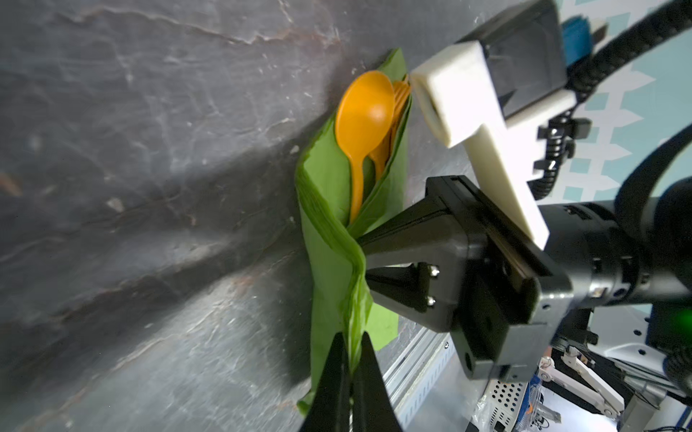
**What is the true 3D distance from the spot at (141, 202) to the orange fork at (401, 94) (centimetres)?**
About 14.2 cm

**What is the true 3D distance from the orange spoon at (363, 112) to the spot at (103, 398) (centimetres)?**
About 15.9 cm

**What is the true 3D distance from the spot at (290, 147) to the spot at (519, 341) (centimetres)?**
About 13.1 cm

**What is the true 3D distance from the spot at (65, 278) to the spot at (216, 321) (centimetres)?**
About 5.4 cm

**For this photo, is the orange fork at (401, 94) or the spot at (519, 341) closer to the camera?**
The spot at (519, 341)

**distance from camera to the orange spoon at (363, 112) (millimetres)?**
About 137 mm

